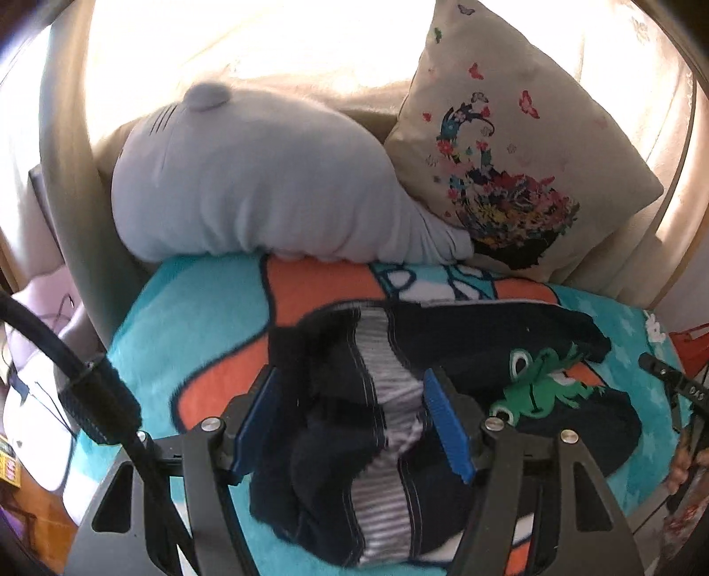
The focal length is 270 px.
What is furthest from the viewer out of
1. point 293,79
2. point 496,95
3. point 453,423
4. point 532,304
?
point 532,304

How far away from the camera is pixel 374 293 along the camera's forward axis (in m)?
0.306

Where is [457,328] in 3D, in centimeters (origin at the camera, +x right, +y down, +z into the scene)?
(11.0, 3.1, 27.0)

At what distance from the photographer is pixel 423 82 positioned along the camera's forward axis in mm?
192

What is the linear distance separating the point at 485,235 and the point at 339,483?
0.972 ft

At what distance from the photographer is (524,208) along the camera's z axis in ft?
0.789

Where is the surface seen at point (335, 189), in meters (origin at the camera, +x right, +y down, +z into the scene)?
(-0.016, -0.100, 0.235)

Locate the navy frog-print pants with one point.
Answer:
(461, 354)

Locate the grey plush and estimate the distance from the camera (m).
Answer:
[266,177], 0.215 m

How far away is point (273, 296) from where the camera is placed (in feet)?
0.932

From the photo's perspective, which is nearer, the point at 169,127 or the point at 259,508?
the point at 259,508

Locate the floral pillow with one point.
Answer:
(510, 146)

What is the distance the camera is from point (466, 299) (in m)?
0.316

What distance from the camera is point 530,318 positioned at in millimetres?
291

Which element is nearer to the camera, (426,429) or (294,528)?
(294,528)

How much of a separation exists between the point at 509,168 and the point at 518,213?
5.7cm

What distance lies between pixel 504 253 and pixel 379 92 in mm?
259

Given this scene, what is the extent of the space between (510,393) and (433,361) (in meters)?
0.094

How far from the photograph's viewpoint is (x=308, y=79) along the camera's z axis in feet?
0.851

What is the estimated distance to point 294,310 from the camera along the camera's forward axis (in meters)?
0.276
